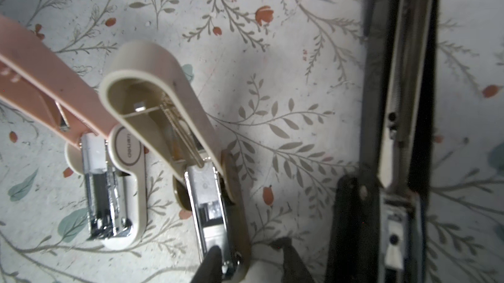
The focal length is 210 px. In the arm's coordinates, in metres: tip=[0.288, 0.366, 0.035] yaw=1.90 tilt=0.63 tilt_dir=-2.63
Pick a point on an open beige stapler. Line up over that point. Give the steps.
Open beige stapler: pixel (211, 203)
Where the gripper would land: (255, 241)
Gap right in the picture ≈ -0.019 m
Gap up in the picture ≈ 0.022 m
Picture right, in the arm's axes = (cos(yaw), sin(yaw)) = (cos(1.90), sin(1.90)) = (-0.323, 0.946)
Picture up, in the arm's axes = (-sin(yaw), cos(yaw)) = (-0.946, -0.323)
Move = gap right × picture right + gap up × picture up = -0.019 × (-0.323, 0.946) + 0.022 × (-0.946, -0.323) = (-0.015, -0.025) m
New position = tip + move = (0.288, 0.366) + (-0.015, -0.025) = (0.273, 0.341) m
Distance to move = √((-0.015)² + (-0.025)²) = 0.029 m
Lined up before the move (within 0.02 m)? 0.029 ≥ 0.02, so no
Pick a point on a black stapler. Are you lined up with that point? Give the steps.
Black stapler: pixel (396, 151)
Where the gripper would land: (255, 241)
Gap right in the picture ≈ 0.067 m
Gap up in the picture ≈ 0.045 m
Picture right, in the arm's axes = (cos(yaw), sin(yaw)) = (cos(1.90), sin(1.90)) = (-0.323, 0.946)
Picture up, in the arm's axes = (-sin(yaw), cos(yaw)) = (-0.946, -0.323)
Move = gap right × picture right + gap up × picture up = 0.067 × (-0.323, 0.946) + 0.045 × (-0.946, -0.323) = (-0.064, 0.049) m
New position = tip + move = (0.288, 0.366) + (-0.064, 0.049) = (0.224, 0.415) m
Distance to move = √((-0.064)² + 0.049²) = 0.081 m
Lined up (within 0.02 m)? 0.081 ≥ 0.02, so no
